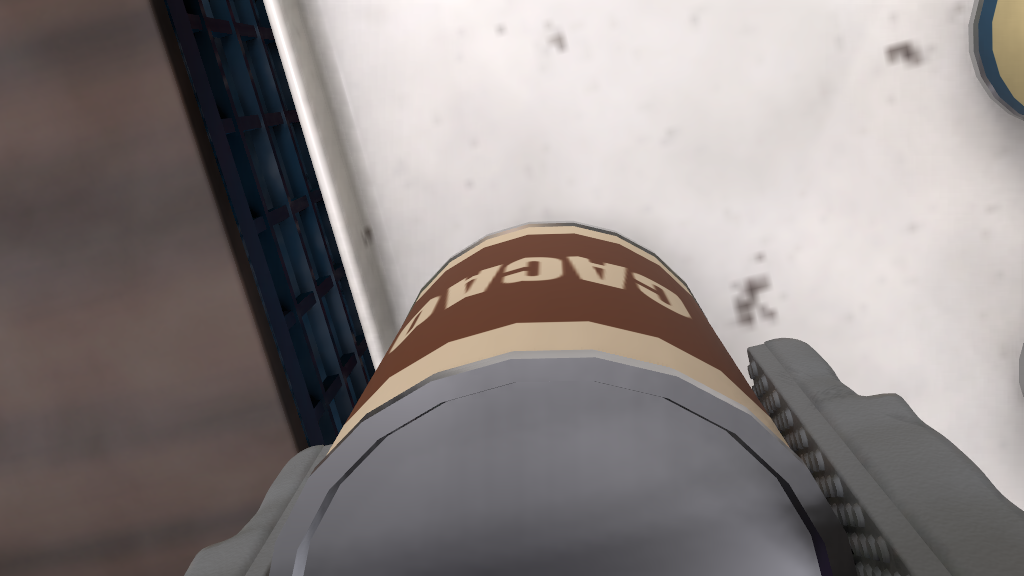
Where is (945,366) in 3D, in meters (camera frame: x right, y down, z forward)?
(0.131, 0.024, 0.280)

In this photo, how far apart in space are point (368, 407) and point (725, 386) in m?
0.05

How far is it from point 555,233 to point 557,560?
0.317 feet

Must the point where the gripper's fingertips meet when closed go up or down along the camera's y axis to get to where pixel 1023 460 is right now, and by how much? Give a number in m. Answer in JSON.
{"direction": "down", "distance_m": 0.021}

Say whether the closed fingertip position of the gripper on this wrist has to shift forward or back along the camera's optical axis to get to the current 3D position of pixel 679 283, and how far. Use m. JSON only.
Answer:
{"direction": "forward", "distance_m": 0.028}

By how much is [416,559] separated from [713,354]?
2.16 inches

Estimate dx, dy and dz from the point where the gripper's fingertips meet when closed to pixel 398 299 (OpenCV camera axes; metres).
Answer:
(-0.043, -0.028, 0.098)

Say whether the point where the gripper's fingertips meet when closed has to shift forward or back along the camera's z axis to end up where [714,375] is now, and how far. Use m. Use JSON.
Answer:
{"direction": "back", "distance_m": 0.054}

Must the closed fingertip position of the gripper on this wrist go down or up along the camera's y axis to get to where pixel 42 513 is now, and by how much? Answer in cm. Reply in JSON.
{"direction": "down", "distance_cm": 3.9}

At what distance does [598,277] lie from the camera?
166 millimetres

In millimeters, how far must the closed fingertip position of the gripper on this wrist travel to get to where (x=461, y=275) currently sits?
40

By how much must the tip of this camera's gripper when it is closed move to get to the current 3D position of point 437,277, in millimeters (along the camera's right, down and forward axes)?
(-26, -34, 33)

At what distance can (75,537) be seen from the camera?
29.4cm

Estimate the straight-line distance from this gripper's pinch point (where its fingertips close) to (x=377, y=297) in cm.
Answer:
10.1

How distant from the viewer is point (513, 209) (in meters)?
0.28

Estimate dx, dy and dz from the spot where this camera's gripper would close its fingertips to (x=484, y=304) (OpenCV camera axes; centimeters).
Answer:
(-1.3, -2.9, -3.1)

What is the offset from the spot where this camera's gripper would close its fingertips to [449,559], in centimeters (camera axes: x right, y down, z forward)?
(-1.7, 0.5, -5.8)

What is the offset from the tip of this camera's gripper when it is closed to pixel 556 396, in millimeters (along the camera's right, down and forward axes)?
(-3, -18, -64)

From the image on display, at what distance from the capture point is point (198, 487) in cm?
28.9

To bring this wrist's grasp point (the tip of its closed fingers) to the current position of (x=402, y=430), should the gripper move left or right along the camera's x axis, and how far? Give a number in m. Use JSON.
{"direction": "left", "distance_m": 0.023}
